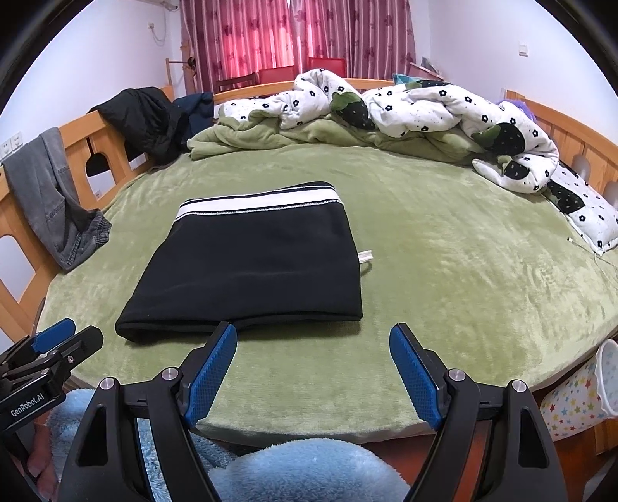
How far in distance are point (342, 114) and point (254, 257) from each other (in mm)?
688

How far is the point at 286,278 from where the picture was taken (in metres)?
0.272

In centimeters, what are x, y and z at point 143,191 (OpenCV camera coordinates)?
(-60.0, -22.5, 69.7)

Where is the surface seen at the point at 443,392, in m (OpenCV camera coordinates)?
(0.045, 0.046, 0.060)

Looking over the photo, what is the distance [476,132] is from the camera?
570mm

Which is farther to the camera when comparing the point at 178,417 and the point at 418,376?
the point at 418,376

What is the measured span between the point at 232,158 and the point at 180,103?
1.810 feet

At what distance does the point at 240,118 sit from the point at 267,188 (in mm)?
485

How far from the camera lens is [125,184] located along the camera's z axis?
728 millimetres

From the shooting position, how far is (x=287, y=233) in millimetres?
334

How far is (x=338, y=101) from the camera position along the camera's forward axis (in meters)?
0.733

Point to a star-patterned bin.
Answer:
(580, 391)

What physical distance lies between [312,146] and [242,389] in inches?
30.85

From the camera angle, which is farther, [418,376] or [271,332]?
[271,332]

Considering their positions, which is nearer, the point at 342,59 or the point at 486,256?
the point at 486,256

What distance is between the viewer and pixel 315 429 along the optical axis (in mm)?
184

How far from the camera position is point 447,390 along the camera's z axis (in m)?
0.063

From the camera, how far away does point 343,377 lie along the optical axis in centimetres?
22.3
